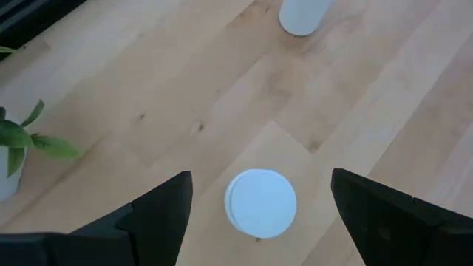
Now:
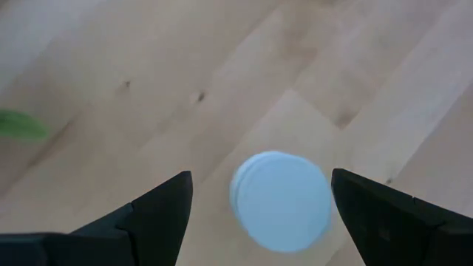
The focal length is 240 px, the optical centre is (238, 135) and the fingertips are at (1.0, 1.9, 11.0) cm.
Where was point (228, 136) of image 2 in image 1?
[222, 157]
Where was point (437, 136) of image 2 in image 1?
[384, 160]
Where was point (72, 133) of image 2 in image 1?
[95, 154]
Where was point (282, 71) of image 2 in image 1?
[266, 107]
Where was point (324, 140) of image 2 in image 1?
[298, 162]
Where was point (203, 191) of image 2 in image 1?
[202, 201]
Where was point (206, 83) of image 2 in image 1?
[205, 116]
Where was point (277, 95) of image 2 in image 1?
[262, 126]
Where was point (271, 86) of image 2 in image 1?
[257, 118]
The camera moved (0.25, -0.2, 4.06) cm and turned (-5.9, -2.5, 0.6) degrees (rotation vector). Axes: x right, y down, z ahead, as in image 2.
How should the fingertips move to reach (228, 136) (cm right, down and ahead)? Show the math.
Match in image 1: (222, 157)
Lens distortion: small
Corrected for the turn = (222, 157) rotated by (5.9, 2.5, -0.6) degrees = (233, 132)
Parallax in x = 233 − 228 = 5 px, too small to triangulate
Depth by eye ≈ 15.7 cm
Right of the camera = (x − centre x) × depth ÷ focal length = (228 − 238) × 15.7 ÷ 240 = -0.7 cm
Down from the camera = (y − centre y) × depth ÷ focal length = (136 − 135) × 15.7 ÷ 240 = 0.1 cm
Offset = (right, down, depth) − fingertips = (-0.7, 0.1, 15.7) − (1.0, 1.9, 11.0) = (-1.7, -1.8, 4.7) cm
Between the fingers? no
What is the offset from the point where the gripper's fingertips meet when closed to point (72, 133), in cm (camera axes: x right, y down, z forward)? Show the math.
Match in image 1: (95, 154)
Lens distortion: small
Corrected for the turn = (95, 154) rotated by (5.9, 2.5, -0.6) degrees = (109, 130)
Parallax in x = 109 − 72 = 37 px
Pixels from centre = 109 − 238 = -129 px
Depth = (focal length × move right − pixels from centre × move ahead) ÷ parallax = (240 × 0.25 − (-129) × 4.06) ÷ 37 = (60 − (-523.74)) ÷ 37 = 583.74 ÷ 37 = 15.8 cm
Right of the camera ≈ -11.1 cm
Down from the camera ≈ -0.2 cm
Offset = (right, down, depth) − fingertips = (-11.1, -0.2, 15.8) − (1.0, 1.9, 11.0) = (-12.1, -2.1, 4.8) cm
Between the fingers? no
